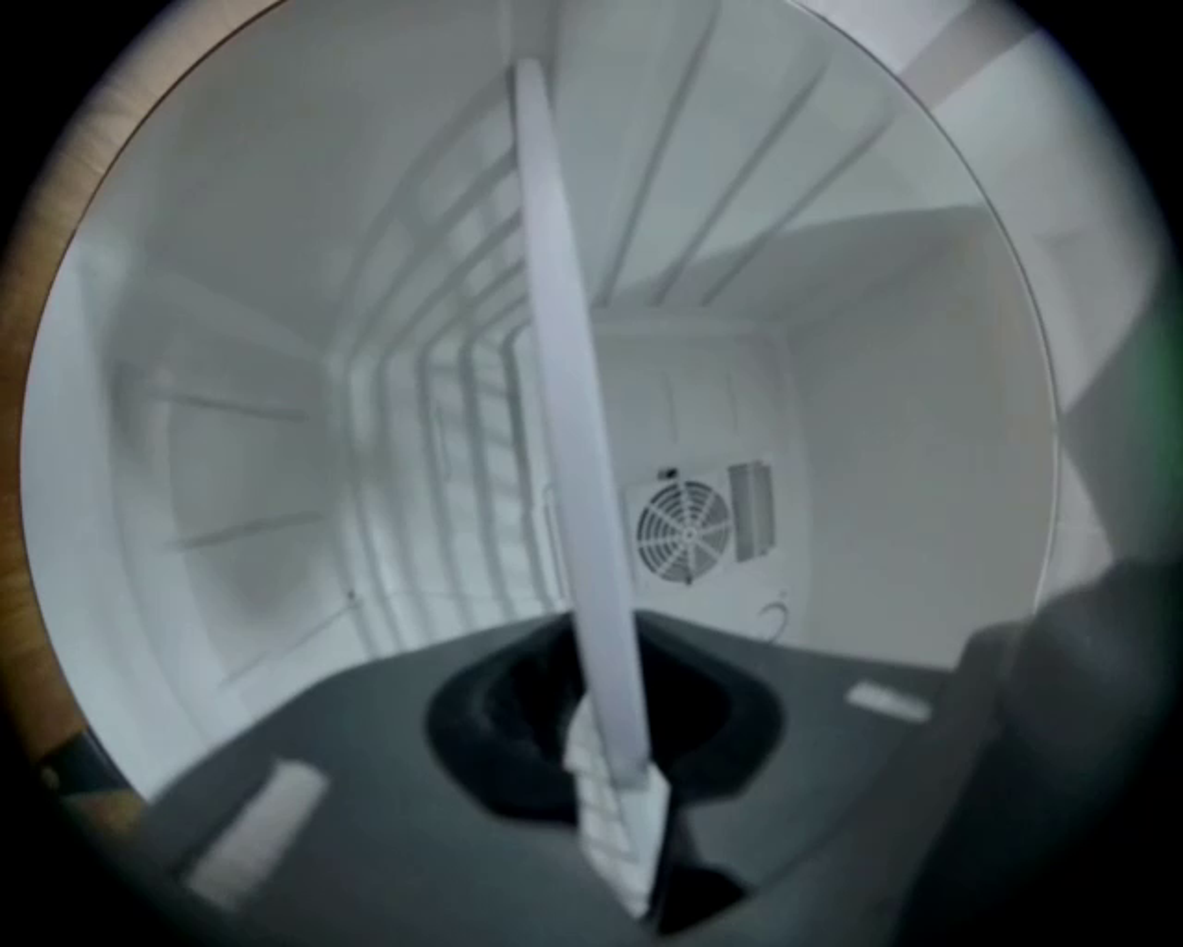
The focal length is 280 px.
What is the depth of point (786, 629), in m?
0.23
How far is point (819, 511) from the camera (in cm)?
20.7
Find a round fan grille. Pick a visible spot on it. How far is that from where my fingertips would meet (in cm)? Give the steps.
Where the fingertips would meet: at (612, 598), depth ≈ 11.0 cm
Round fan grille: at (684, 528), depth ≈ 21.1 cm
Ahead = object depth − fingertip depth = 21.1 − 11.0 = 10.1 cm
Right of the fingertips ≈ 6.4 cm
Down from the fingertips ≈ -0.8 cm
Distance = √(ahead² + right² + down²) = √(10.1² + 6.4² + (-0.8)²) = 12.0 cm
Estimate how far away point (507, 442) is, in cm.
19.1
